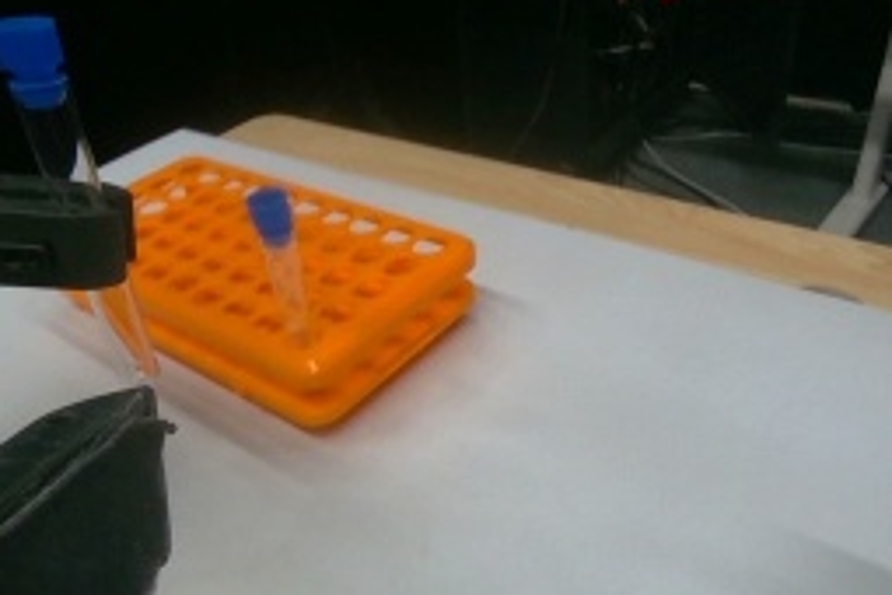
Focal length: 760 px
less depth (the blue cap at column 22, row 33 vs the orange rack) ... blue cap
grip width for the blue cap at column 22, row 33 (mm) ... 15
